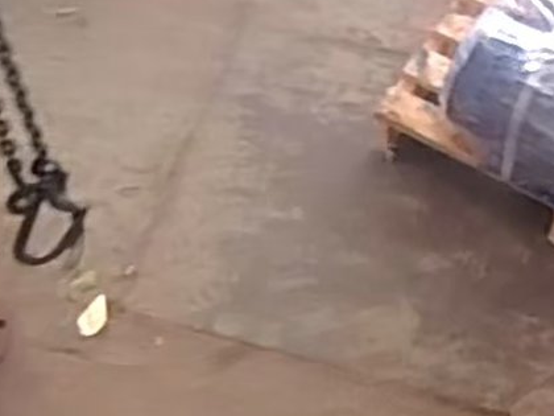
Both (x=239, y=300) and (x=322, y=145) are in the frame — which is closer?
(x=239, y=300)

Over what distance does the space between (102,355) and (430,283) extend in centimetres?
54.8

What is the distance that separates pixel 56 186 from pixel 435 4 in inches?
43.01

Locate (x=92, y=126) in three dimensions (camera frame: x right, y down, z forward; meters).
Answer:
(-0.346, -0.156, 1.885)

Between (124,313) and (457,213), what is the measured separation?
0.599 metres

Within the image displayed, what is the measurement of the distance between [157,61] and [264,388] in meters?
0.749

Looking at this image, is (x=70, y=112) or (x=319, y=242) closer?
(x=319, y=242)

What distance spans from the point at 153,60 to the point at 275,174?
388 millimetres

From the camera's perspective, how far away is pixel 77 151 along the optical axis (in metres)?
1.846

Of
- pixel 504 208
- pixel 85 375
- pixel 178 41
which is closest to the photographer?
pixel 85 375

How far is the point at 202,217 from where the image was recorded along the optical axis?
5.648 feet

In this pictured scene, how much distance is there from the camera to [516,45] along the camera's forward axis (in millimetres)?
1510

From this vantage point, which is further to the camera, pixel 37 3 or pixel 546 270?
pixel 37 3

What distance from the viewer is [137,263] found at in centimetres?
167.2

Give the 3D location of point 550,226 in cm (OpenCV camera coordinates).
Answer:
(48.0, 3.3, 170.1)

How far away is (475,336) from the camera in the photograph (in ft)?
5.198

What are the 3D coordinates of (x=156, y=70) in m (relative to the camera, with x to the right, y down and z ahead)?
(-0.240, -0.274, 1.974)

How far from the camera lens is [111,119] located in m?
1.902

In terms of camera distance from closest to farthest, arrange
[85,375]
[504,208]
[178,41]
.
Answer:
[85,375] < [504,208] < [178,41]

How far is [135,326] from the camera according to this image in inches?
63.78

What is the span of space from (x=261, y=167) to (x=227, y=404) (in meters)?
0.460

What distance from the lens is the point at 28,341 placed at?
1.629 metres

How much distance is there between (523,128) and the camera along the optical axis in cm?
152.7
